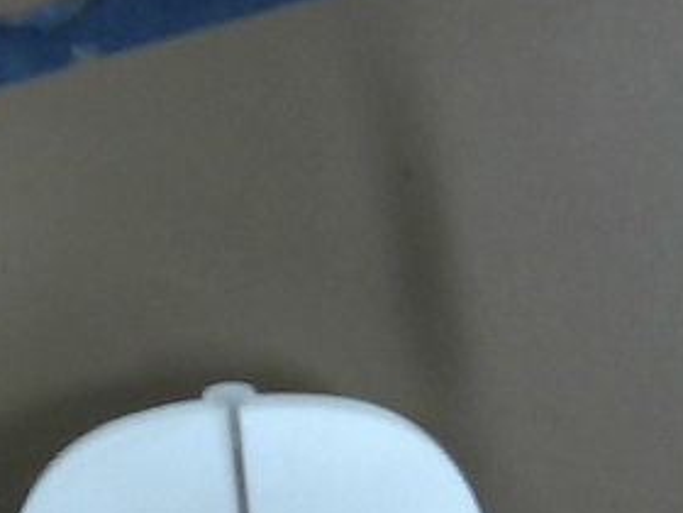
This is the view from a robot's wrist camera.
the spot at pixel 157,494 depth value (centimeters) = 12.0
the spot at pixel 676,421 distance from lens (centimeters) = 14.6
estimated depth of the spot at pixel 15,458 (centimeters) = 13.2
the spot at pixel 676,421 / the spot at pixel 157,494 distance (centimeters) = 6.6
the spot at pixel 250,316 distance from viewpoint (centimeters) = 13.3
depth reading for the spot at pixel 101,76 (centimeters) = 12.3
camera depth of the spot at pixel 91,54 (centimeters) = 12.2
